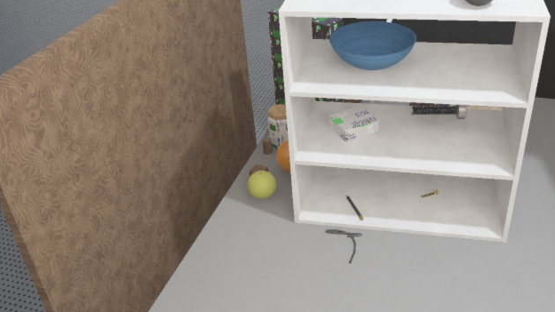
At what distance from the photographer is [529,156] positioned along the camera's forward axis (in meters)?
1.348

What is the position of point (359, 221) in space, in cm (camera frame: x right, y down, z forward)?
(17.0, 13.6, 119.5)

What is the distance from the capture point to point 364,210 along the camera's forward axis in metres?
1.223

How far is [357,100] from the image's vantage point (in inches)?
61.94

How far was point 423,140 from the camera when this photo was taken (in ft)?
3.780

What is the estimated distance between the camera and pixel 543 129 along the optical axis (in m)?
1.437

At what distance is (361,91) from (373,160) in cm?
15.5

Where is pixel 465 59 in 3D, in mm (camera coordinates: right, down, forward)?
(365, -187, 1097)

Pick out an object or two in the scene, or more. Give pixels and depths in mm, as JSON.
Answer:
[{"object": "bowl", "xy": [372, 44], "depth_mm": 1153}, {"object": "jar", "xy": [278, 124], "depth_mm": 1404}, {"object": "box", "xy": [352, 124], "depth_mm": 1169}]

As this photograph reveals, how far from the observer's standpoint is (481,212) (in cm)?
118.8

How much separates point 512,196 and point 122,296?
34.34 inches

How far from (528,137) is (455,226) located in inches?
16.22

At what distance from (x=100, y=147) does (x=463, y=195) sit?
0.770 metres

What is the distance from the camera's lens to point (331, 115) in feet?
3.949

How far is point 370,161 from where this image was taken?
1106 mm
